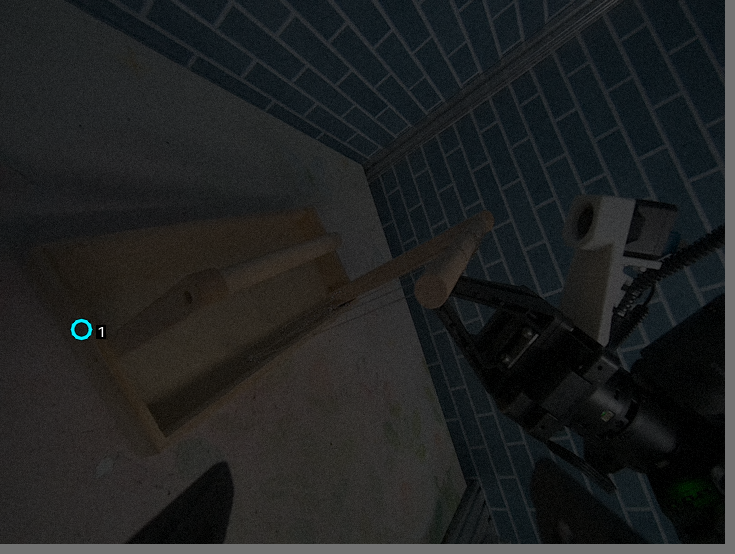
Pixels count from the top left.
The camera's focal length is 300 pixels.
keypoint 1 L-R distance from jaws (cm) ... left: 19.9
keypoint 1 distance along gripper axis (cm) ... 10.7
